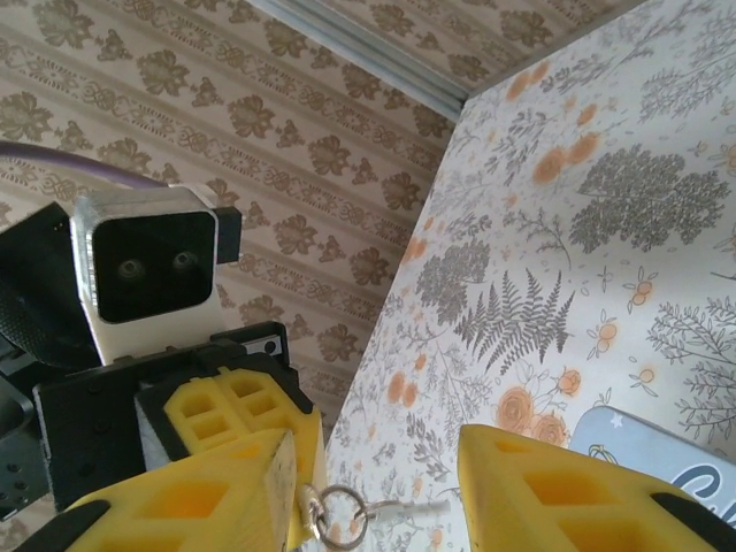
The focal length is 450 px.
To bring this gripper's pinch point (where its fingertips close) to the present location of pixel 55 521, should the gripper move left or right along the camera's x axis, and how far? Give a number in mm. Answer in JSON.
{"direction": "left", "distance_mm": 44}

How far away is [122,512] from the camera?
2.44 inches

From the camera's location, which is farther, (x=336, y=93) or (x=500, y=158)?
(x=336, y=93)

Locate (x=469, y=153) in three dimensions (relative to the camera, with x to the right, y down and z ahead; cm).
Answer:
(13.6, -16.8, 61.9)

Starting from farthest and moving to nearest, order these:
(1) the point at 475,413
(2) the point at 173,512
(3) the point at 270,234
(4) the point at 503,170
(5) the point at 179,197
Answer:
1. (3) the point at 270,234
2. (4) the point at 503,170
3. (1) the point at 475,413
4. (5) the point at 179,197
5. (2) the point at 173,512

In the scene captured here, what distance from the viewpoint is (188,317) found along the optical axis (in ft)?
0.599

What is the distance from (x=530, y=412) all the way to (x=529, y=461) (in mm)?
291

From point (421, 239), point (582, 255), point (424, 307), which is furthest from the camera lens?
point (421, 239)

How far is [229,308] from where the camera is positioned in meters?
0.712

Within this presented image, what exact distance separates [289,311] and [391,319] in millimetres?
189

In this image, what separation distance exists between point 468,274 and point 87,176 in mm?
551

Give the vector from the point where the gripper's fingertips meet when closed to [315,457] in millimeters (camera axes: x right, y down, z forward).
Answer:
(-18, 21, 46)

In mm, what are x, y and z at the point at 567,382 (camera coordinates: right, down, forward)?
(140, 76, 318)

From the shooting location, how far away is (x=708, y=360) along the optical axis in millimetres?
238

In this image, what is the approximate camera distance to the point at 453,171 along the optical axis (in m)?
0.644

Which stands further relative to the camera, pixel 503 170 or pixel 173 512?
pixel 503 170

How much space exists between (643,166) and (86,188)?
2.248 feet

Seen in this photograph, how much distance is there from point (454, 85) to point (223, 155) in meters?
0.396

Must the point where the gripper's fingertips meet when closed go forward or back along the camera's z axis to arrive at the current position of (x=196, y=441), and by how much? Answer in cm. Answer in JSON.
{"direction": "forward", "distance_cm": 4.3}

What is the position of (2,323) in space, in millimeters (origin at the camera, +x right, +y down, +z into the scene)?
(-167, 22, 201)

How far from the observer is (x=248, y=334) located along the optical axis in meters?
0.210

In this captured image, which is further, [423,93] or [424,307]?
[423,93]

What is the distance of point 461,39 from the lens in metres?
0.633

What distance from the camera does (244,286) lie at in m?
0.716

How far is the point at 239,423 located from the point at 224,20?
70.5 centimetres

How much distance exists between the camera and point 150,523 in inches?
2.34

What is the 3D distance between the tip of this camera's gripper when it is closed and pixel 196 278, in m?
0.111
